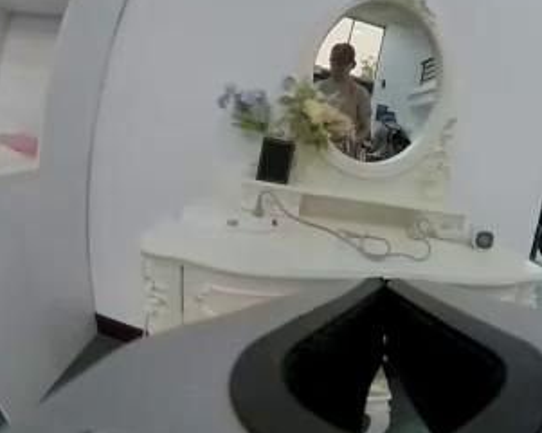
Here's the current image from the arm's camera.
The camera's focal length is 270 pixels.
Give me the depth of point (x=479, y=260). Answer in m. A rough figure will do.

0.61 m

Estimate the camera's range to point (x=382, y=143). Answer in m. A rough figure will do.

0.89 m

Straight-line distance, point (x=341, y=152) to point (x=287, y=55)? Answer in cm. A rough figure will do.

38 cm

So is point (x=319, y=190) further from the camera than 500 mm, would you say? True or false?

True

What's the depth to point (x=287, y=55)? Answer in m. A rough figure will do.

0.82 m

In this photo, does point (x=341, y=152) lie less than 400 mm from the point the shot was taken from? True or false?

False

